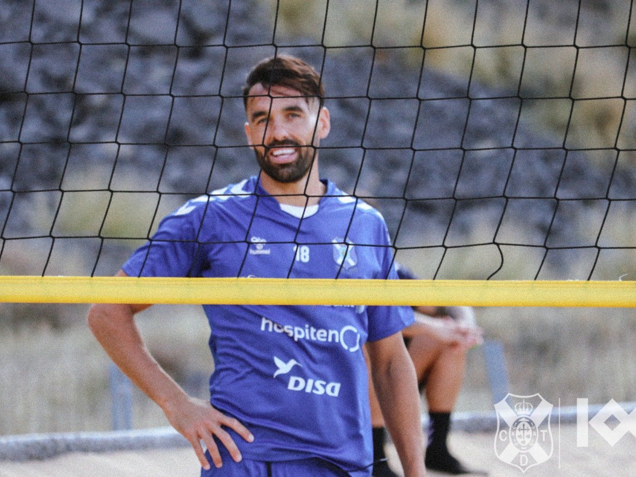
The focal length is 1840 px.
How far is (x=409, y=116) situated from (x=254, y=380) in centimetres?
2045

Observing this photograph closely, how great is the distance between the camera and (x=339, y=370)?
466cm

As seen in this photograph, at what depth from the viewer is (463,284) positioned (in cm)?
464

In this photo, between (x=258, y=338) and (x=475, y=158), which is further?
(x=475, y=158)

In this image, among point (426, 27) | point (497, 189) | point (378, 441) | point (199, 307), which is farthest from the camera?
point (426, 27)

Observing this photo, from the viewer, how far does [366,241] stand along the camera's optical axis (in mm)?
5065

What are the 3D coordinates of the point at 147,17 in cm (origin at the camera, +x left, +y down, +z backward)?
(234, -303, -2533)

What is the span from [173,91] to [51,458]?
13847 millimetres

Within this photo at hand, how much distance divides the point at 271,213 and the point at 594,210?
18270 mm

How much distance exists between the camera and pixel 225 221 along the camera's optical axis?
192 inches

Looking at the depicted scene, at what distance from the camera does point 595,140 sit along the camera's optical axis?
26.1 meters

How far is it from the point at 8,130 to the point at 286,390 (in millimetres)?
19549

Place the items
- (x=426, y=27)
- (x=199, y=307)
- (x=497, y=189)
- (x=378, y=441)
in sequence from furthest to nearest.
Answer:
(x=426, y=27) → (x=497, y=189) → (x=199, y=307) → (x=378, y=441)

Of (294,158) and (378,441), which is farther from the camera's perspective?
(378,441)

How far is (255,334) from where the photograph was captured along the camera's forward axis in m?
4.62

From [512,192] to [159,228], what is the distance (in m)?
18.2

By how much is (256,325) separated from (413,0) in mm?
23637

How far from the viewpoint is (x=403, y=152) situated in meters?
24.1

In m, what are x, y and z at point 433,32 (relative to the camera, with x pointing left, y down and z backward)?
(-1.71, -3.03, -27.06)

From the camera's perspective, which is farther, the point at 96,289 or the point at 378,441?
the point at 378,441

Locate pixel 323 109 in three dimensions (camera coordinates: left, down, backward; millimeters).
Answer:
(-18, -381, -5449)

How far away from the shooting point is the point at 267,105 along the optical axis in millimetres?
5096

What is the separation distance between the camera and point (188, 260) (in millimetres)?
4794
